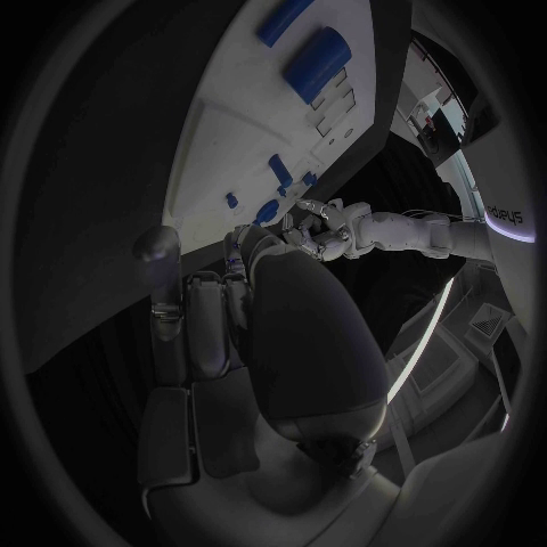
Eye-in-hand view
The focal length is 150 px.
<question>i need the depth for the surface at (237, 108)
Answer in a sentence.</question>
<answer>The range from the camera to the surface at (237, 108) is 10.6 centimeters.</answer>
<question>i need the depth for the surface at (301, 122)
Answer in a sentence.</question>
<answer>The range from the camera to the surface at (301, 122) is 16.7 centimeters.</answer>
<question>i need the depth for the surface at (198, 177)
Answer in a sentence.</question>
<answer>The range from the camera to the surface at (198, 177) is 12.8 centimeters.</answer>
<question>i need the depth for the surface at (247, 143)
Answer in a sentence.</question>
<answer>The range from the camera to the surface at (247, 143) is 13.5 centimeters.</answer>
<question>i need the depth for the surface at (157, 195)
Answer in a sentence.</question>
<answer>The range from the camera to the surface at (157, 195) is 13.1 centimeters.</answer>
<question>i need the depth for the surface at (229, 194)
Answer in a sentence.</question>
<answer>The range from the camera to the surface at (229, 194) is 18.4 centimeters.</answer>
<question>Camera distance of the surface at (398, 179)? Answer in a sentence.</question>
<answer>The scene depth at the surface at (398, 179) is 96.8 centimeters.</answer>
